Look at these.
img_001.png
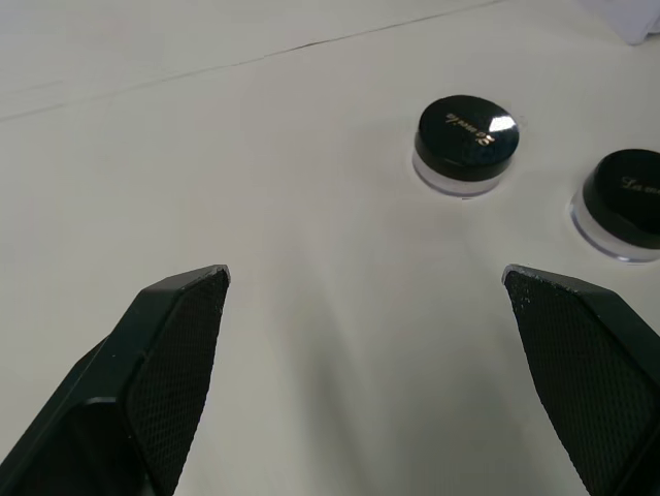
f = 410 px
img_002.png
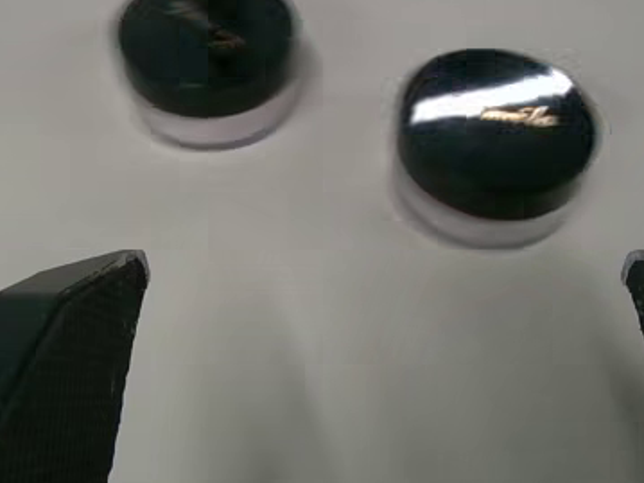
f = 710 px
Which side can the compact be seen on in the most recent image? Right.
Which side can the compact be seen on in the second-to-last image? Right.
